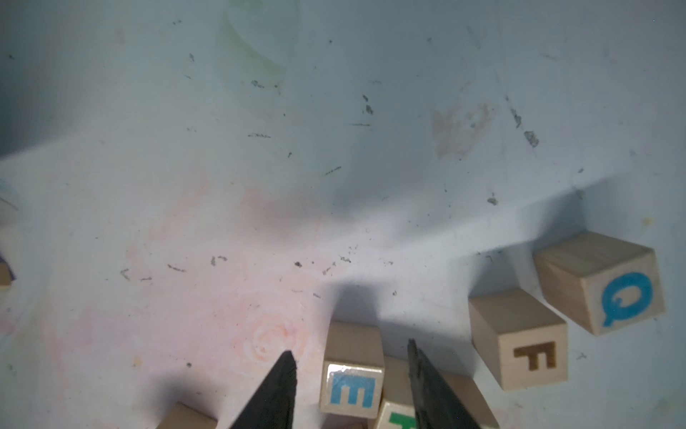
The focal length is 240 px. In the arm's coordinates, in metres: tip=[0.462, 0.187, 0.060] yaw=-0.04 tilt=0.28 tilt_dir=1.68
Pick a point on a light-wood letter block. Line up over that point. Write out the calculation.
Light-wood letter block: at (353, 352)
Going straight down, the gripper lands at: (350, 299)
Offset right in the image ≈ 0.003 m
Offset up in the image ≈ -0.016 m
Image right, in the arm's axes = (cos(yaw), sin(yaw)) = (cos(-0.04), sin(-0.04)) = (0.999, -0.040)
Image up, in the arm's axes = (-sin(yaw), cos(yaw)) = (0.040, 0.999)
Move = offset right × image right + offset up × image up = 0.003 × (0.999, -0.040) + (-0.016) × (0.040, 0.999) = (0.002, -0.016) m
New position = tip + move = (0.462, 0.187) + (0.002, -0.016) = (0.464, 0.171) m
Distance to move = √(0.002² + (-0.016)²) = 0.016 m
Lined up to begin with (within 0.02 m)? 0.016 < 0.02, so yes
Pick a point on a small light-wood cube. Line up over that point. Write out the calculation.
Small light-wood cube: at (518, 329)
Going straight down, the gripper lands at: (350, 299)
Offset right in the image ≈ 0.077 m
Offset up in the image ≈ 0.002 m
Image right, in the arm's axes = (cos(yaw), sin(yaw)) = (cos(-0.04), sin(-0.04)) = (0.999, -0.040)
Image up, in the arm's axes = (-sin(yaw), cos(yaw)) = (0.040, 0.999)
Move = offset right × image right + offset up × image up = 0.077 × (0.999, -0.040) + 0.002 × (0.040, 0.999) = (0.077, -0.001) m
New position = tip + move = (0.462, 0.187) + (0.077, -0.001) = (0.539, 0.186) m
Distance to move = √(0.077² + (-0.001)²) = 0.077 m
Lined up to begin with (within 0.02 m)? 0.077 ≥ 0.02, so no
